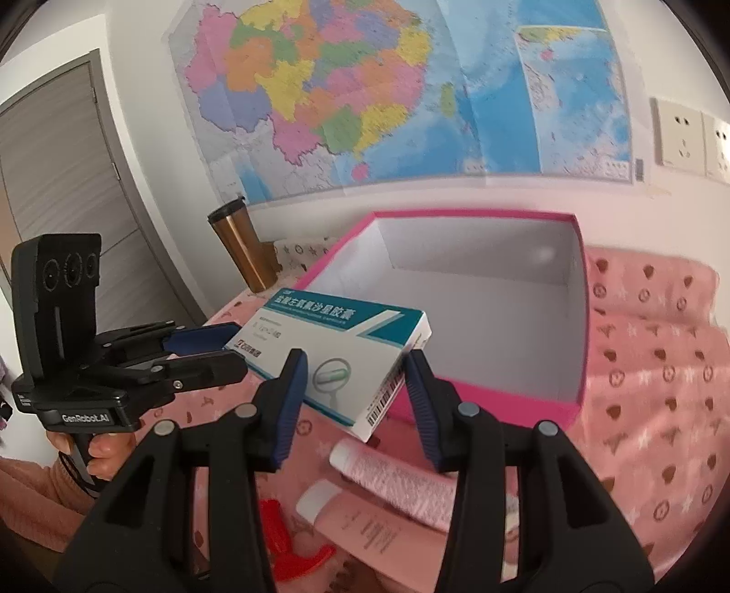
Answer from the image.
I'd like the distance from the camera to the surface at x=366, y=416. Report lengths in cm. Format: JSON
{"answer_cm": 10.4}
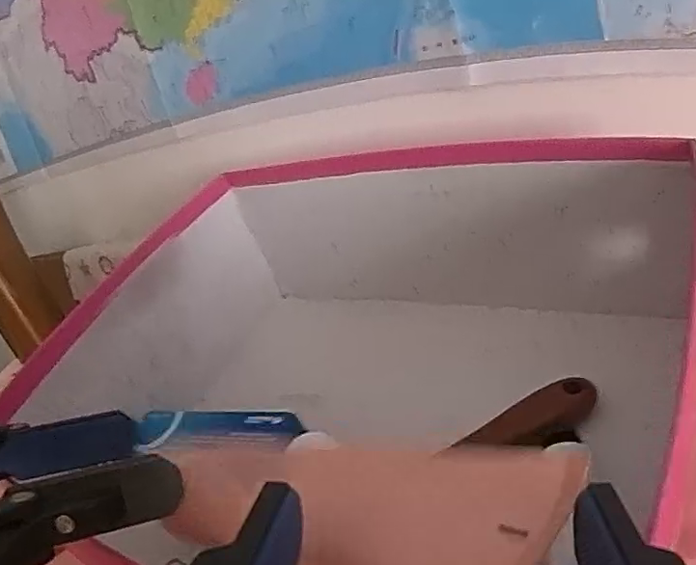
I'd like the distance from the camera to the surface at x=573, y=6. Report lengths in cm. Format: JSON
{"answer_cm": 25.7}
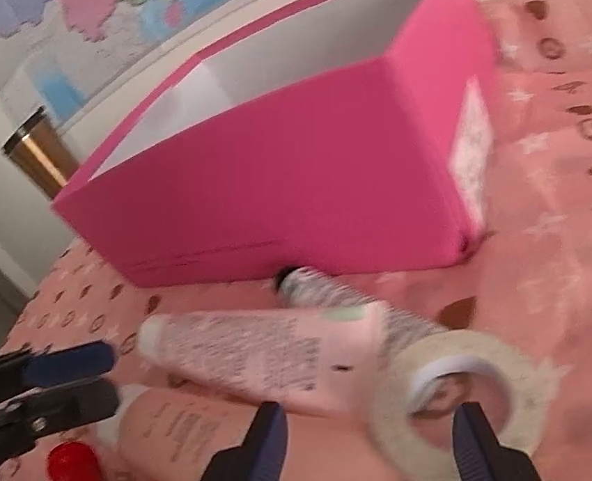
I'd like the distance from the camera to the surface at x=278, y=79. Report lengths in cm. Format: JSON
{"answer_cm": 42.5}
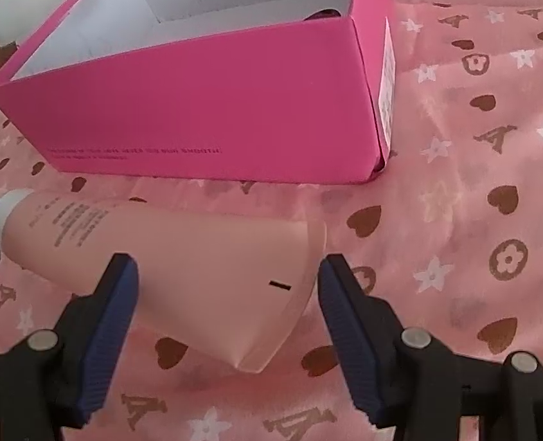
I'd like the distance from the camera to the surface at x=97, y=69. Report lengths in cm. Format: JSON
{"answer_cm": 19.2}
